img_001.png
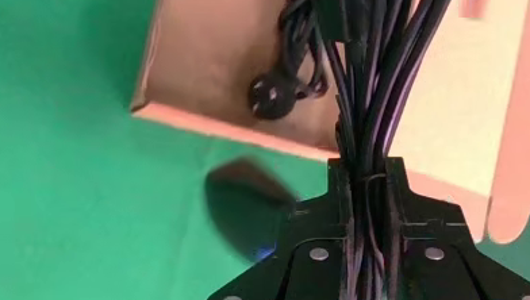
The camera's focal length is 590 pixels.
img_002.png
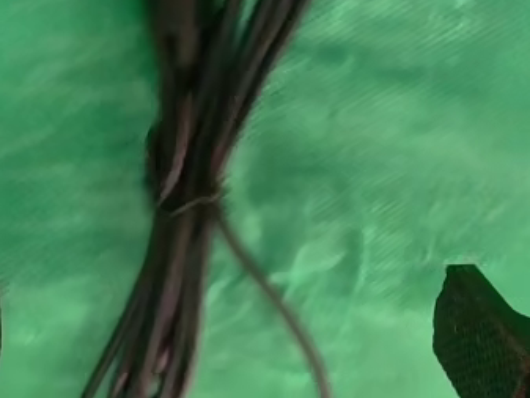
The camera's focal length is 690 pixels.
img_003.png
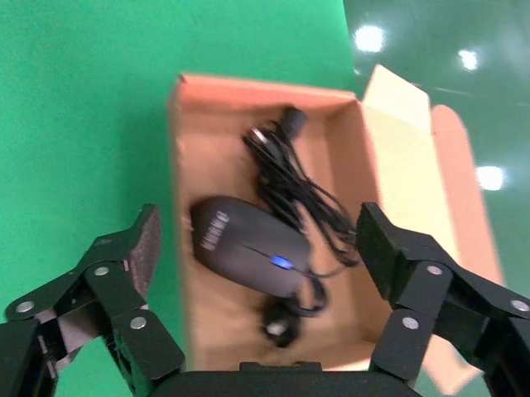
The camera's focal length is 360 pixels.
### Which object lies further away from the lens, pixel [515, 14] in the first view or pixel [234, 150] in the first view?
Pixel [515, 14] in the first view.

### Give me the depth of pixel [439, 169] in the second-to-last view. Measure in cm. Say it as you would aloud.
Seventeen centimetres.

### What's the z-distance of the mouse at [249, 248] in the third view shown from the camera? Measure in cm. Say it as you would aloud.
Twenty-nine centimetres.

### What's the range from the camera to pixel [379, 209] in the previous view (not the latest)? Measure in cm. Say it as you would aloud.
Seventeen centimetres.

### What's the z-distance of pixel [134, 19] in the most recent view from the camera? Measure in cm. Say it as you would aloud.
Thirty-three centimetres.

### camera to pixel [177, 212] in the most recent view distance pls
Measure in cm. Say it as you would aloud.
Twenty-nine centimetres.

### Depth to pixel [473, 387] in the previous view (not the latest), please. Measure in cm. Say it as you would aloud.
Thirteen centimetres.

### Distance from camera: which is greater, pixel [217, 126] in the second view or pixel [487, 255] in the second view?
Pixel [487, 255] in the second view.

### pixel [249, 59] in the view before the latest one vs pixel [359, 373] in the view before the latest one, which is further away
Pixel [359, 373] in the view before the latest one.

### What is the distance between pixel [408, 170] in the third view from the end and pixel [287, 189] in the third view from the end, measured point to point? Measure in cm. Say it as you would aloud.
Twelve centimetres.

